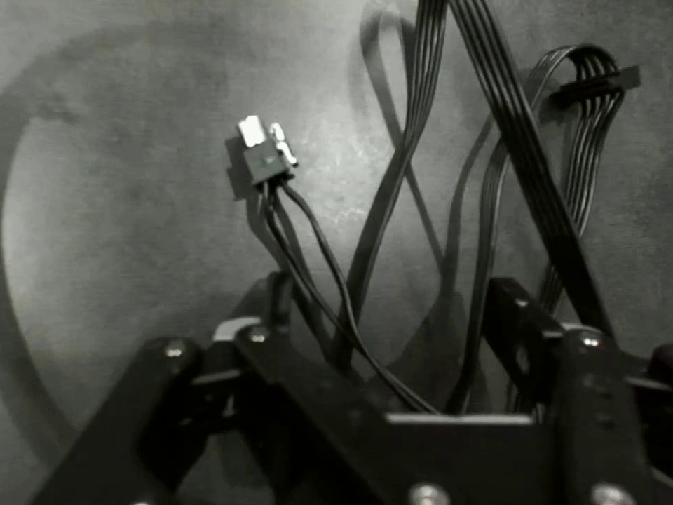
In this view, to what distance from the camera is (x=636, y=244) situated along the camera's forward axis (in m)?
0.21

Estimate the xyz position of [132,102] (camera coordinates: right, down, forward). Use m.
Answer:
(-0.066, -0.048, 0.162)

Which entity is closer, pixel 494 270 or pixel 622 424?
pixel 622 424

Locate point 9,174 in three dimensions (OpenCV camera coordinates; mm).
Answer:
(-100, -24, 151)

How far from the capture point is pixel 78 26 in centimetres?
15.9

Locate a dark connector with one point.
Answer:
[597, 85]

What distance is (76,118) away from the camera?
15.7 centimetres

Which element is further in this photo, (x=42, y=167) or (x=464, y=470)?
(x=42, y=167)

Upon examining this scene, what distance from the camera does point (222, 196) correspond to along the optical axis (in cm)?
16.8

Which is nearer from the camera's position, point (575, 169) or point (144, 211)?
point (144, 211)

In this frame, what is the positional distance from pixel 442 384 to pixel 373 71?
0.11 metres

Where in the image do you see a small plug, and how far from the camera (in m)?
(266, 160), 0.168 m

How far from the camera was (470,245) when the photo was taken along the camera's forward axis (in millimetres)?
192

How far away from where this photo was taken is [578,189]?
0.20m

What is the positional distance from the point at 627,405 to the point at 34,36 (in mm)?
184

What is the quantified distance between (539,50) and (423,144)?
0.06 meters

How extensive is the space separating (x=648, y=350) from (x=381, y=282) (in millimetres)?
112

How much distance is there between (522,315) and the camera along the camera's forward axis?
148mm

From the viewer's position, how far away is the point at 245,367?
114 millimetres
